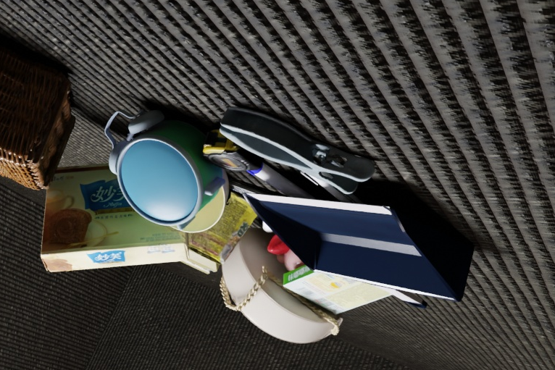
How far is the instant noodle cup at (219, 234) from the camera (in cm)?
109.1
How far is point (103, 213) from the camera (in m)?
0.954
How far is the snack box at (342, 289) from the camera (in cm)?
102.8
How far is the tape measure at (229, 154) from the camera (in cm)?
77.5
